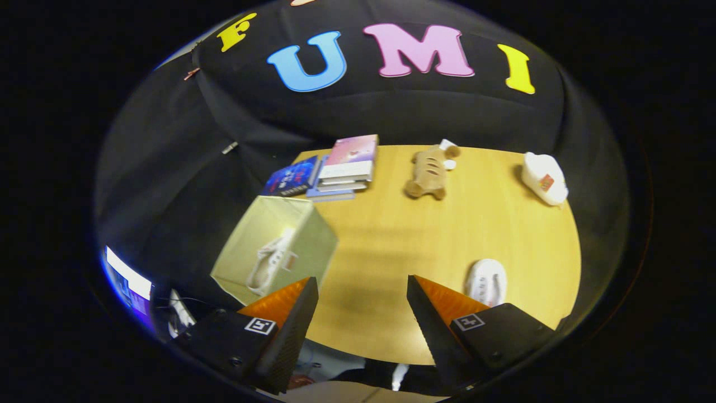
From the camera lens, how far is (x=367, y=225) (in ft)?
1.620

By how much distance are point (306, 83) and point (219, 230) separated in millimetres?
961

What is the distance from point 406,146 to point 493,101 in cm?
44.5

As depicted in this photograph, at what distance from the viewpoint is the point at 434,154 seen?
0.515m

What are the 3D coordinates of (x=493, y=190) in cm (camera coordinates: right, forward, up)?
(39.1, 45.1, 6.5)

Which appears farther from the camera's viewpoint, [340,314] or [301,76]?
[301,76]

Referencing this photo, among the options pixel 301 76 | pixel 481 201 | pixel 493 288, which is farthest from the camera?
pixel 301 76

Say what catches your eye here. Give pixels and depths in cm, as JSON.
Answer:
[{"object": "storage box", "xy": [315, 245], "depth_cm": 38.6}, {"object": "plush toy", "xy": [428, 172], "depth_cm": 47.5}, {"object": "table", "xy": [391, 245], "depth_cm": 43.6}]

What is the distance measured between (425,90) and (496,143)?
1.297 ft

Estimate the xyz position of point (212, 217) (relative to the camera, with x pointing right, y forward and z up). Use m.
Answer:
(-0.824, 0.753, -0.054)

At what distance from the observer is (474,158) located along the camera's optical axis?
0.554 metres

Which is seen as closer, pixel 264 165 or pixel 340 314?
pixel 340 314

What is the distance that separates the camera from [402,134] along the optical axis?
701mm

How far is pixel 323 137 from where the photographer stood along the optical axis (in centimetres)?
81.8

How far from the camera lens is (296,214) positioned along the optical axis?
0.432 m

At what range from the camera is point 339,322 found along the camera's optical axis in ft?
1.118

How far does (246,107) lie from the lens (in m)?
0.687

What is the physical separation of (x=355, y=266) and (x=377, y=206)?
0.678 feet
